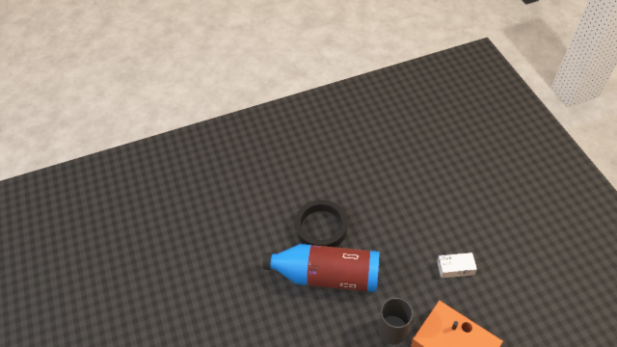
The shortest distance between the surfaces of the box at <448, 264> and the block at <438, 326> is 5.7 centimetres.
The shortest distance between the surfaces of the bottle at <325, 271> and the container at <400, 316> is 3.7 centimetres.
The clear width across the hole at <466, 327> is 1.8 centimetres.
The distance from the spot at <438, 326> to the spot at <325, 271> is 20.1 centimetres.
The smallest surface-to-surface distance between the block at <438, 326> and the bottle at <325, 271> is 9.2 centimetres.
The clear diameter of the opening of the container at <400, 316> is 4.6 centimetres.
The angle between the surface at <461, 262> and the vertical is 90°.
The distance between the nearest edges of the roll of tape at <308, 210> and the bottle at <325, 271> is 1.4 centimetres.
